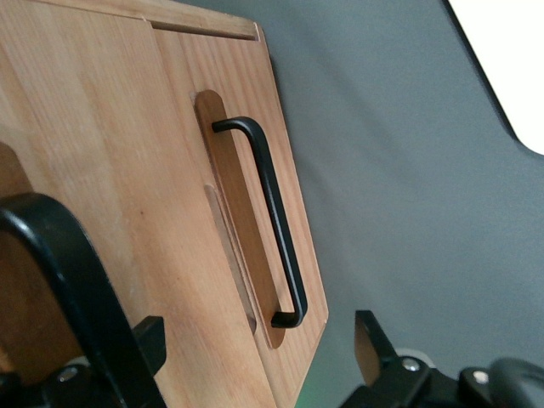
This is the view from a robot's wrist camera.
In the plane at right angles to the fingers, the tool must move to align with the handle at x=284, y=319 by 1.6cm right and 5.4cm down.
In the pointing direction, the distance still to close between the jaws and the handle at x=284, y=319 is 10.5cm.
